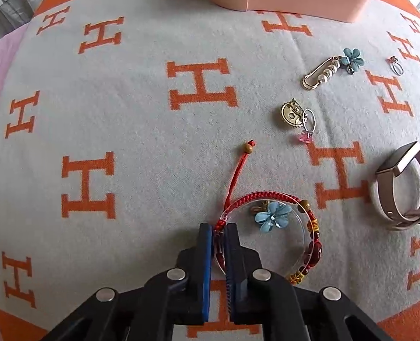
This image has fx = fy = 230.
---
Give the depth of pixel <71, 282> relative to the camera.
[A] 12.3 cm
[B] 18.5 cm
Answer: [A]
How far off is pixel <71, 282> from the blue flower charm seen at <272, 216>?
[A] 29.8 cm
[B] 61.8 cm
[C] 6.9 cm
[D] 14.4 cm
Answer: [D]
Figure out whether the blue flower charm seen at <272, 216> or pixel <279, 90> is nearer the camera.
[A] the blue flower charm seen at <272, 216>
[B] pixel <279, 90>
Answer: [A]
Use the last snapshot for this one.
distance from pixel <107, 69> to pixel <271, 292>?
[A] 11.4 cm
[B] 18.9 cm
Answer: [B]
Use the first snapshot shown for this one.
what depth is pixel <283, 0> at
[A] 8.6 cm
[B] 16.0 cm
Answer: [B]
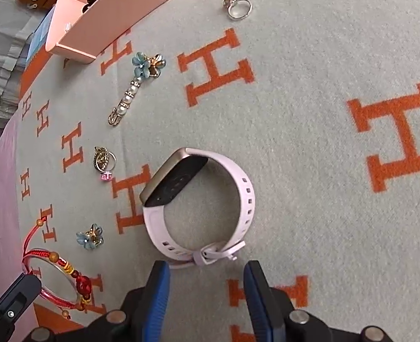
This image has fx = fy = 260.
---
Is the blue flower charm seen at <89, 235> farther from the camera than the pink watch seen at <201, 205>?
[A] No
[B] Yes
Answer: [B]
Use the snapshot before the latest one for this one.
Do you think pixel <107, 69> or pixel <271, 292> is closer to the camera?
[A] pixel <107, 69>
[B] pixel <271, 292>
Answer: [B]
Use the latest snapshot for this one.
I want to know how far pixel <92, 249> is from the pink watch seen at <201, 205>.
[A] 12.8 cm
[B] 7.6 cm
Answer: [A]
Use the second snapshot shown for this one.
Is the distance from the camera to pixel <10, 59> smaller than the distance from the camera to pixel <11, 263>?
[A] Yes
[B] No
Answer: [B]
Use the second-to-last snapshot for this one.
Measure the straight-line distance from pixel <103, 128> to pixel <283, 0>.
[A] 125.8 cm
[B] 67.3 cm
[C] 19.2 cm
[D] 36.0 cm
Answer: [C]
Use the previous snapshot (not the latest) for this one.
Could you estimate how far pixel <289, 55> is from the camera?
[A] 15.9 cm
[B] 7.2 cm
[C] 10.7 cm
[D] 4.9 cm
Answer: [A]
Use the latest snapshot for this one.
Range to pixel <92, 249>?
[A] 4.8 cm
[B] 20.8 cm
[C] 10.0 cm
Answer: [B]
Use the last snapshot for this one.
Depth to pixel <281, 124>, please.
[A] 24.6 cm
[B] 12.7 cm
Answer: [B]
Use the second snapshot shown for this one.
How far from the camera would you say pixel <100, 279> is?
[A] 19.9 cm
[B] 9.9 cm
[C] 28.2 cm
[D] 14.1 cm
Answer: [A]
